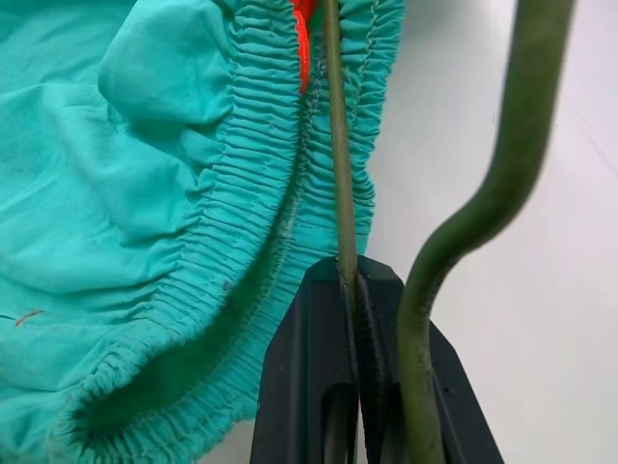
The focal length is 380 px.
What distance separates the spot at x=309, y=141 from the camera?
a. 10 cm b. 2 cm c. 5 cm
a
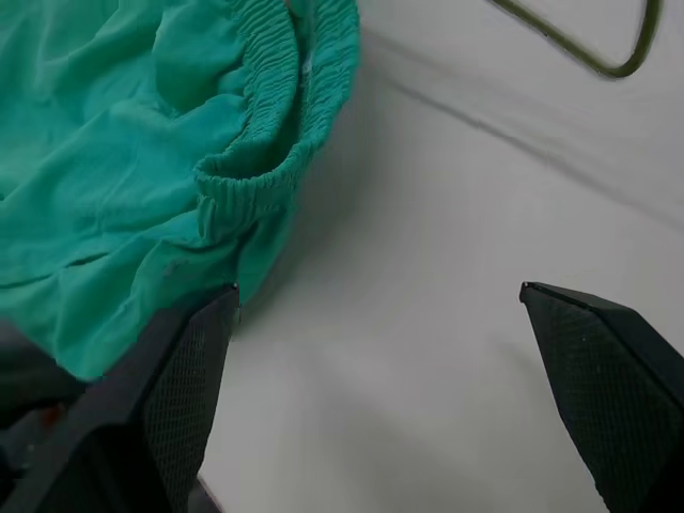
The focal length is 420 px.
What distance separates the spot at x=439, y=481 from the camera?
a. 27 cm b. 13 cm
b
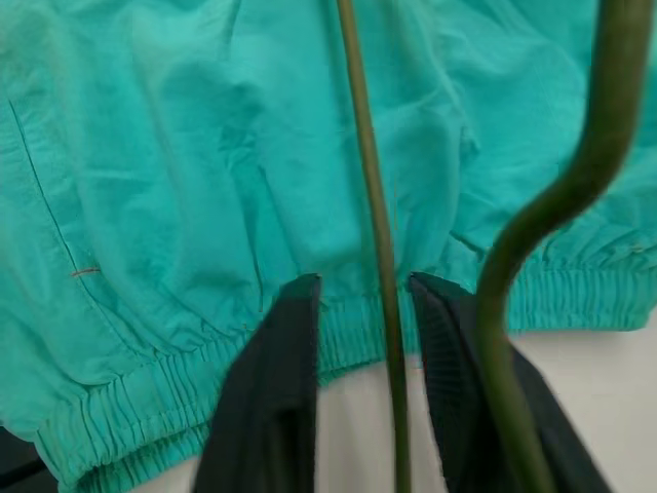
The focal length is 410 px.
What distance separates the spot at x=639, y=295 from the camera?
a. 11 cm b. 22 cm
a
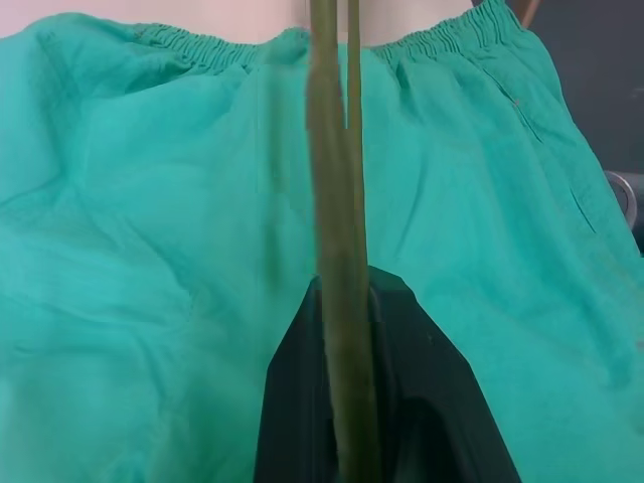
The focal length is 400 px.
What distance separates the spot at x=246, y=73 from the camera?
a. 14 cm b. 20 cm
b
